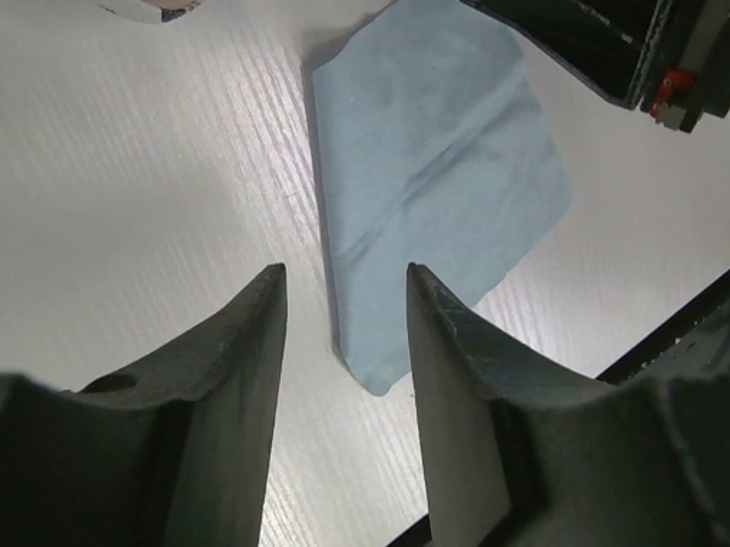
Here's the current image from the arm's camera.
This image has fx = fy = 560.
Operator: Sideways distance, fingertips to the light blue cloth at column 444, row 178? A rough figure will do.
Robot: 4 centimetres right, more or less.
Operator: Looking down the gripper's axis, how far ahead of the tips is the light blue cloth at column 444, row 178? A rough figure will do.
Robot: Approx. 8 centimetres.
